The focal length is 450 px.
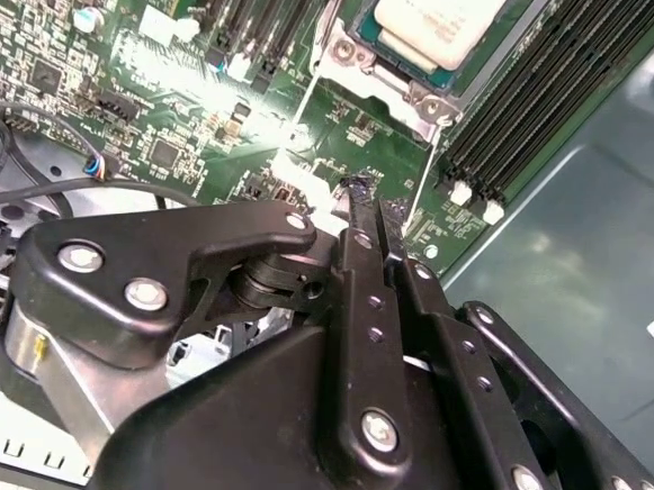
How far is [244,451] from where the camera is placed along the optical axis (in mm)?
58

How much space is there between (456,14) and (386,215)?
0.092 metres

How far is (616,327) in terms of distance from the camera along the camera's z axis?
151mm

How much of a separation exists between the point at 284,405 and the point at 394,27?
0.530ft

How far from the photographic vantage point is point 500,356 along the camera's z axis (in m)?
0.109

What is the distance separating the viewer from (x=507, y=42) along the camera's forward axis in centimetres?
18.8

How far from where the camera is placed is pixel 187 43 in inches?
7.49

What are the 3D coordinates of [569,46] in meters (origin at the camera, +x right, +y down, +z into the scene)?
(0.103, -0.085, 0.188)

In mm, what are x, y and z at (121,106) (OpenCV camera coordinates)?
(-93, -63, 202)

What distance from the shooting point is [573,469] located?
0.086 metres

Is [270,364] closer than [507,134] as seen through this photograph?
Yes

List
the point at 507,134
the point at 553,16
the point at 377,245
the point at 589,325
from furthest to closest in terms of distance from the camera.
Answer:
the point at 507,134
the point at 553,16
the point at 589,325
the point at 377,245

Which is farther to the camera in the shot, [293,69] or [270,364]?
[293,69]

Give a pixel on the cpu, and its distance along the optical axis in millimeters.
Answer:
(442, 14), 176 millimeters

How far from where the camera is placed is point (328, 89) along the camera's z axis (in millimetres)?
201

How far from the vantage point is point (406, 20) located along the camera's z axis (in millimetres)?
178
